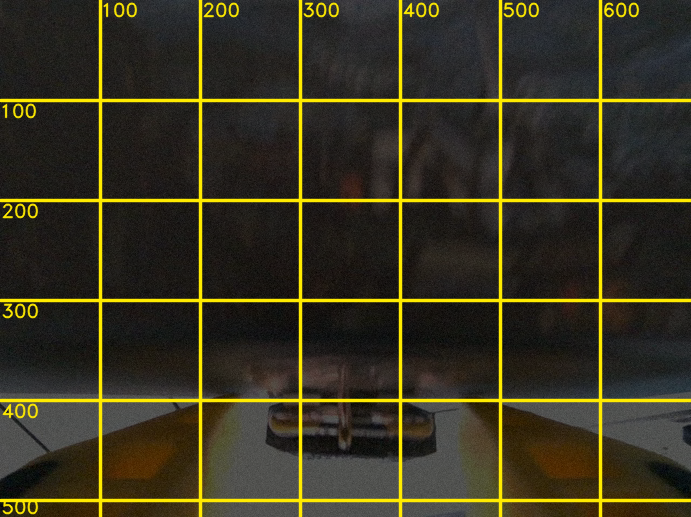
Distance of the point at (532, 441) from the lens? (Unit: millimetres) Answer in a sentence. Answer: From the lens, the point at (532, 441) is about 71 mm away.
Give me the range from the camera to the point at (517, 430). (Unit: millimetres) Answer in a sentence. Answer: From where the picture was taken, the point at (517, 430) is about 74 mm away.
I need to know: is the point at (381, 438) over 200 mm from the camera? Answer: No.
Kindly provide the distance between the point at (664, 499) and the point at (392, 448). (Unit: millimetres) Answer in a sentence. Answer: The actual distance between the point at (664, 499) and the point at (392, 448) is close to 48 mm.
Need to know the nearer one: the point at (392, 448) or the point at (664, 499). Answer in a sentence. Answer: Looking at the point at (392, 448) and the point at (664, 499), what sits nearer the lens is the point at (664, 499).
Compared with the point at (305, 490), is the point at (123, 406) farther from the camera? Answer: No.
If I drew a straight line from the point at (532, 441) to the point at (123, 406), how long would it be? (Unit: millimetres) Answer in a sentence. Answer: distance from the point at (532, 441) to the point at (123, 406) is roughly 260 mm
